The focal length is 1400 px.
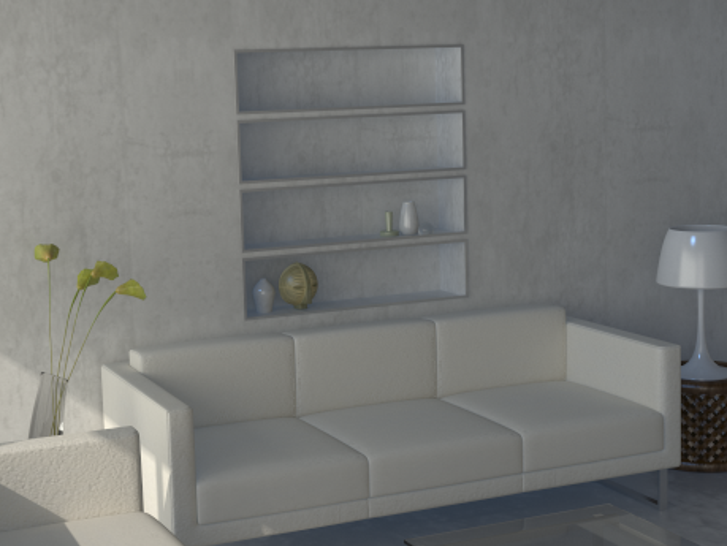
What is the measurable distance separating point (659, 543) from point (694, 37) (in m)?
2.52

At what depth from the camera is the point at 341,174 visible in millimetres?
5244

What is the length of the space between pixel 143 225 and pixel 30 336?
21.6 inches

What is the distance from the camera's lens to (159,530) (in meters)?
3.76

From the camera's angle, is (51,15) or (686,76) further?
(686,76)

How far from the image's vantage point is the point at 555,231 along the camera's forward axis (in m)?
5.67

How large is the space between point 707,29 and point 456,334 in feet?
5.77

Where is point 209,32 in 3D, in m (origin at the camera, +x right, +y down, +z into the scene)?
(-0.55, -0.86, 4.97)

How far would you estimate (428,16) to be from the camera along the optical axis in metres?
5.32

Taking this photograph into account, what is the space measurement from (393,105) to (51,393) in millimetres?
1738

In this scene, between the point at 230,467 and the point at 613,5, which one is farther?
the point at 613,5

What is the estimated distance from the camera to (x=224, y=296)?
16.8 feet

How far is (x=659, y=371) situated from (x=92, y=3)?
7.70 ft

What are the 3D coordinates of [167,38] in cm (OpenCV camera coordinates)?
(-69, -82, 491)

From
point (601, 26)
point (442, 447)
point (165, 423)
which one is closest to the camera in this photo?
point (165, 423)

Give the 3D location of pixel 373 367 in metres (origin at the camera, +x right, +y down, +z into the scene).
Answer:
(0.03, 0.35, 5.13)

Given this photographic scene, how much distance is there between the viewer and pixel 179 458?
4.23 meters

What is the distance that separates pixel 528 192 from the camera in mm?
5598

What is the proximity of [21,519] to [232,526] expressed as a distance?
0.73 metres

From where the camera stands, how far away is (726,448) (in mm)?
5475

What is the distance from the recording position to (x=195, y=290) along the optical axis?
5.06 metres

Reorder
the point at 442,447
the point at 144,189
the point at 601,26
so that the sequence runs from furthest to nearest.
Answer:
the point at 601,26, the point at 144,189, the point at 442,447

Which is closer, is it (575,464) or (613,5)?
(575,464)
